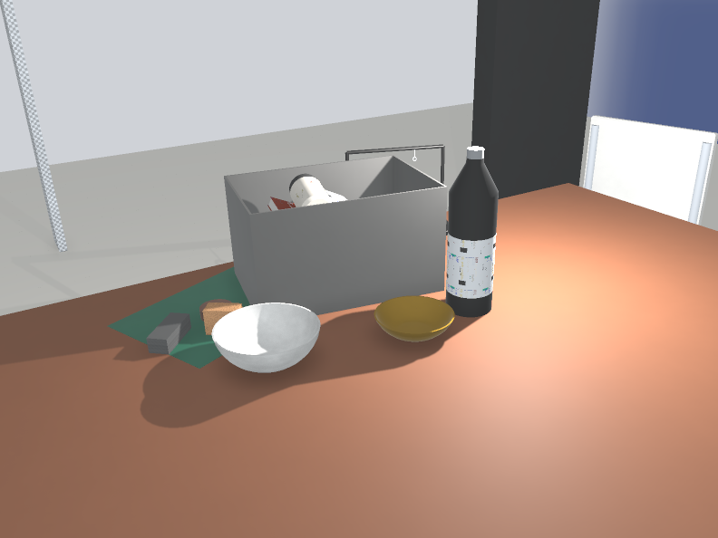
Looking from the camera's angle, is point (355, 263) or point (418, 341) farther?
point (355, 263)

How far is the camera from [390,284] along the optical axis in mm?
1309

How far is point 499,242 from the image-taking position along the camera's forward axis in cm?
158.8

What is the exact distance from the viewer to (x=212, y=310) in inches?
47.17

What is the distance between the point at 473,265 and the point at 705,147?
1271mm

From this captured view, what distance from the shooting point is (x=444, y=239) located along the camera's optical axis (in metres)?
1.312

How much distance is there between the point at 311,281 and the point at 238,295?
19.9 cm

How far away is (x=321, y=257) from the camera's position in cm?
123.3

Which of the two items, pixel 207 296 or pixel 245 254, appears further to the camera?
pixel 207 296

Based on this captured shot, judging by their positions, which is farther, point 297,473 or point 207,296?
point 207,296

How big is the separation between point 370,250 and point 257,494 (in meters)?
0.547

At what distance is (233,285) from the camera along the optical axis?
1.407 m

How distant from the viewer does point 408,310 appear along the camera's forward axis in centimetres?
125.2

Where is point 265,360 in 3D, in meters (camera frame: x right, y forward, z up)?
(-0.146, 1.037, -0.141)

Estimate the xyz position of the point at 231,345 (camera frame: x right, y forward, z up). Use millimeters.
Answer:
(-218, 1142, -131)

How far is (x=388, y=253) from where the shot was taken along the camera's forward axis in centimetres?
128.0

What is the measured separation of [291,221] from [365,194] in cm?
35.3
